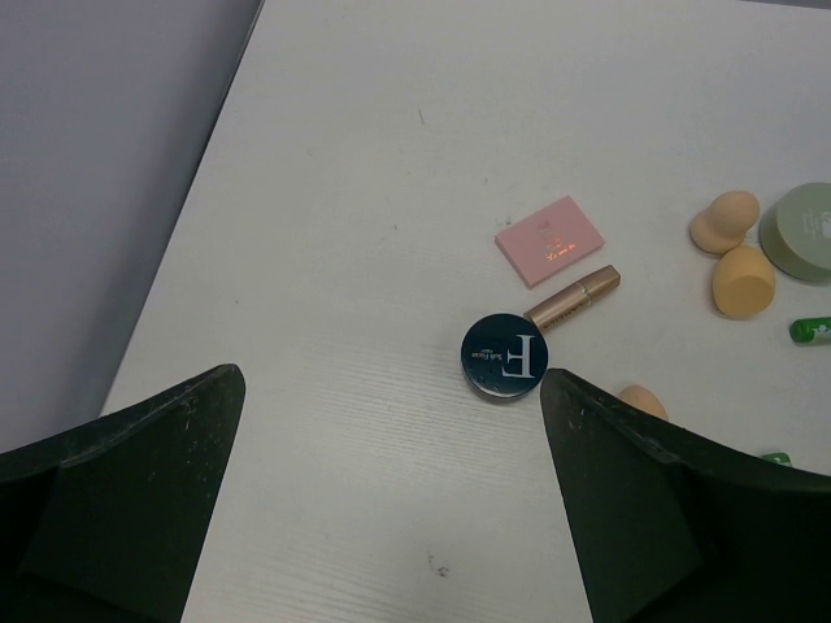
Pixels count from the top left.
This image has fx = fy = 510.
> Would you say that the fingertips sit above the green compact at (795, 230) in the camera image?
no
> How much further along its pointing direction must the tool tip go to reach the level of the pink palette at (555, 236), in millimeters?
233 millimeters
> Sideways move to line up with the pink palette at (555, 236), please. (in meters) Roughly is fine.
0.12 meters right
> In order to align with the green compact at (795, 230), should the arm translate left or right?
right
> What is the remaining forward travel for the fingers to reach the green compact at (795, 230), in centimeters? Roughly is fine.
21 centimeters
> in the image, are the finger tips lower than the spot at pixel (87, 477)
no
